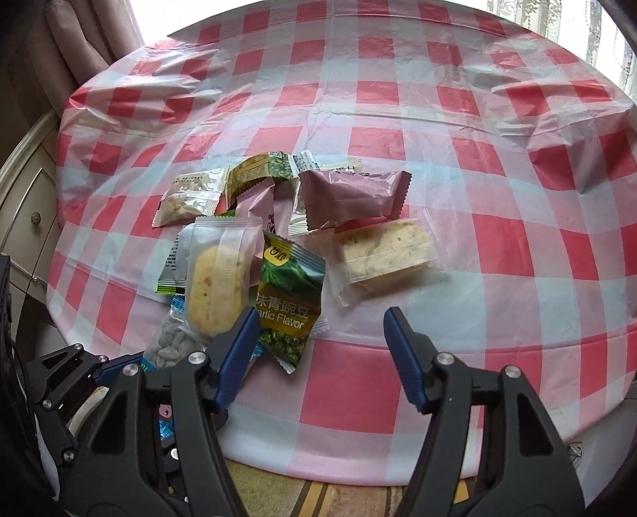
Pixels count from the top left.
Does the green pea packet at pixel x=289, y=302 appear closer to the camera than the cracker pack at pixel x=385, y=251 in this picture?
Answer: yes
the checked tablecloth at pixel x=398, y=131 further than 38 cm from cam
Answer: no
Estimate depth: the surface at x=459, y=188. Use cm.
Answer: 19.2
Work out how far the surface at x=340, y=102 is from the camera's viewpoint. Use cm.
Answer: 27.6
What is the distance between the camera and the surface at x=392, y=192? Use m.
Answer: 0.159
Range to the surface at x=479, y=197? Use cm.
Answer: 18.5
